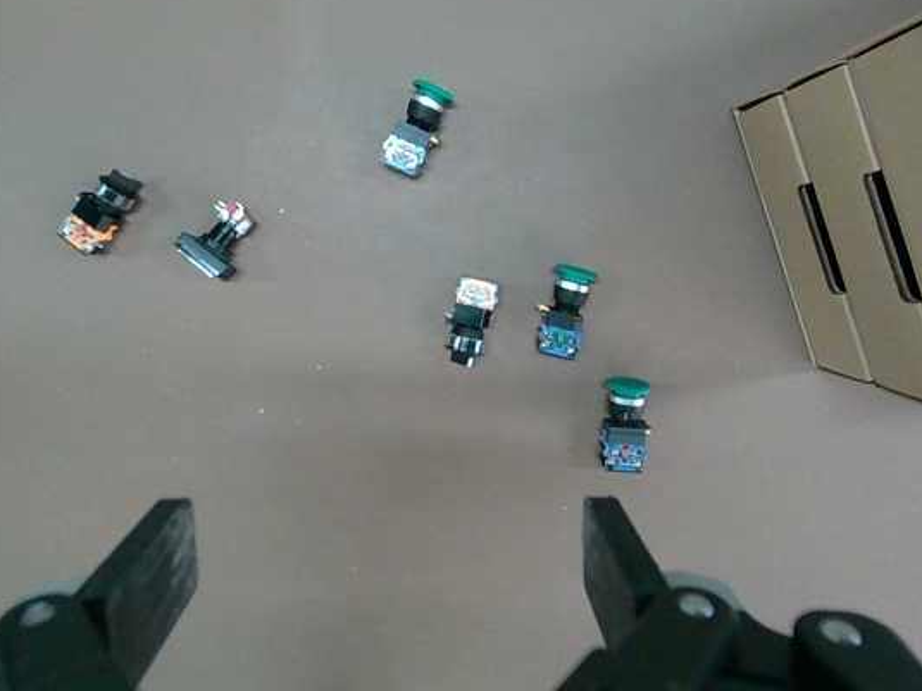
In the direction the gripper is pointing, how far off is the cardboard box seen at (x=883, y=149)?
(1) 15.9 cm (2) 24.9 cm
2

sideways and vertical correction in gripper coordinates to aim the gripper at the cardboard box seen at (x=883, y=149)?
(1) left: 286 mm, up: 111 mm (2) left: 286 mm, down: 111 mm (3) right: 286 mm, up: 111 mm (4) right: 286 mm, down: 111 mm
3

